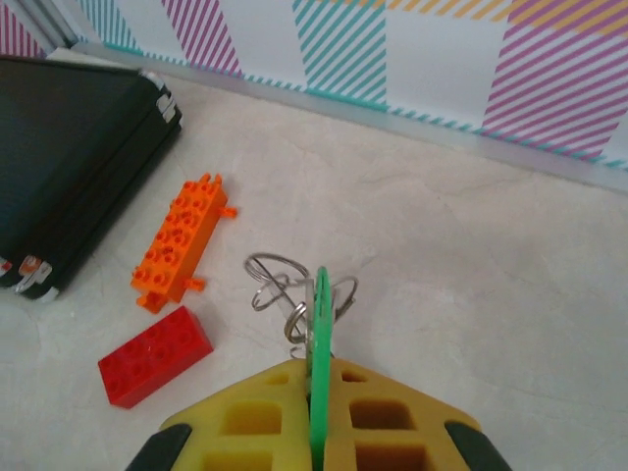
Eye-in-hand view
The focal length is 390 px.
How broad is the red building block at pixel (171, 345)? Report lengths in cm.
3.5 cm.
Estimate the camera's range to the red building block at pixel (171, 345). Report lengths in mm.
237 mm.
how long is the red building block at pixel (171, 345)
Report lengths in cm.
6.6 cm.
